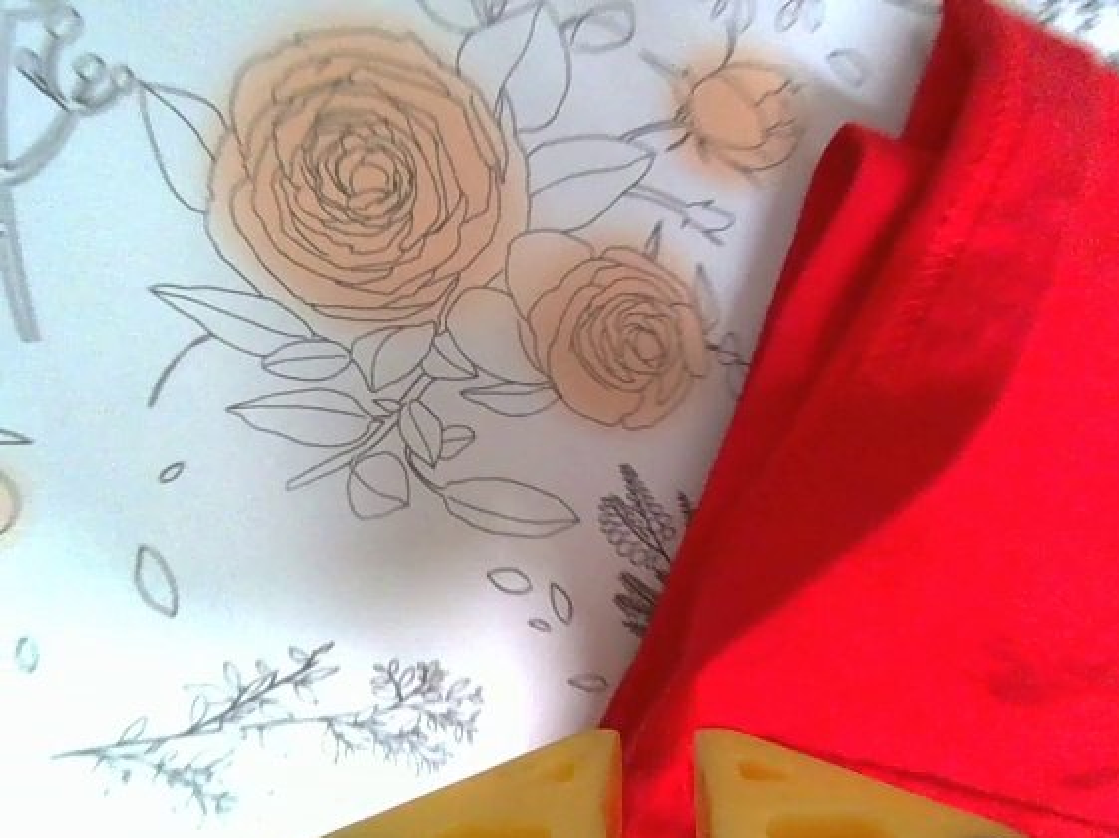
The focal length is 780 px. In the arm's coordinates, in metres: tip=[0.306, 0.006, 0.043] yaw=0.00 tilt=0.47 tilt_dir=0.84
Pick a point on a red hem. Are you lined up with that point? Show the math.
Red hem: pixel (659, 797)
Spot straight below the gripper: (593, 676)
Gap right in the image ≈ 0.006 m
Gap up in the image ≈ -0.015 m
Image right, in the arm's axes = (cos(yaw), sin(yaw)) = (cos(0.00), sin(0.00)) = (1.000, 0.000)
Image up, in the arm's axes = (-sin(yaw), cos(yaw)) = (0.000, 1.000)
Move = gap right × image right + gap up × image up = 0.006 × (1.000, 0.000) + (-0.015) × (0.000, 1.000) = (0.006, -0.015) m
Target = tip + move = (0.306, 0.006) + (0.006, -0.015) = (0.312, -0.009) m
Distance to move = √(0.006² + (-0.015)²) = 0.016 m
Lined up (within 0.02 m)? 0.016 < 0.02, so yes
